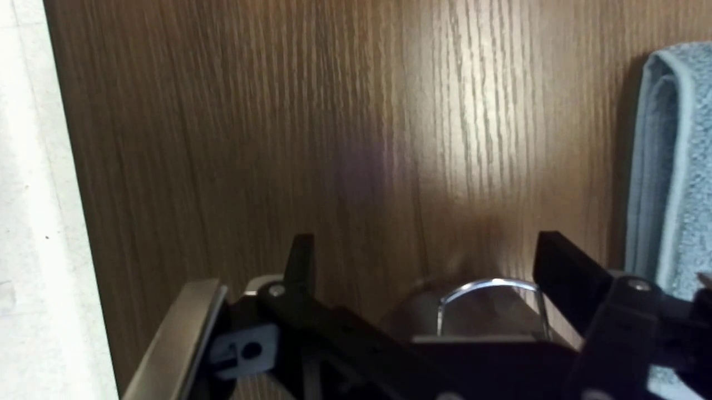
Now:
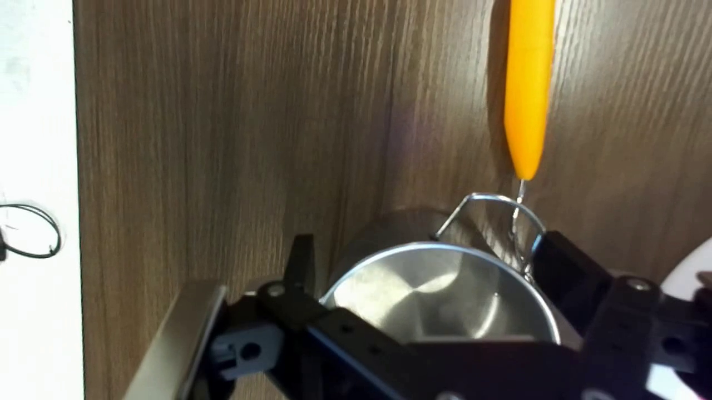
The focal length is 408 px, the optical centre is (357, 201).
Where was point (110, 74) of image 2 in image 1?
out of view
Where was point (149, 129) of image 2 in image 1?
out of view
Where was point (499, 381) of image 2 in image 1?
on the gripper
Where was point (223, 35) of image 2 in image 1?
out of view
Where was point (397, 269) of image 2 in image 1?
out of view
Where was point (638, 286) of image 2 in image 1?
on the gripper
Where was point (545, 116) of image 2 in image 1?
out of view
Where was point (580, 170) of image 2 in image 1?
out of view
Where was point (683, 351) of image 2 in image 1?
on the gripper
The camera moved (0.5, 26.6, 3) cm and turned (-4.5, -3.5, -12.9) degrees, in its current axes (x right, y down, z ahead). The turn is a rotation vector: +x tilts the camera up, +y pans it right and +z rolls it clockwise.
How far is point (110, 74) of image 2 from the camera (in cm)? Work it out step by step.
Same point in image 1: out of view, so can't triangulate
Estimated depth ≈ 20.8 cm
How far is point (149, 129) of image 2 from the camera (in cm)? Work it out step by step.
Same point in image 1: out of view, so can't triangulate
Estimated depth ≈ 21.3 cm
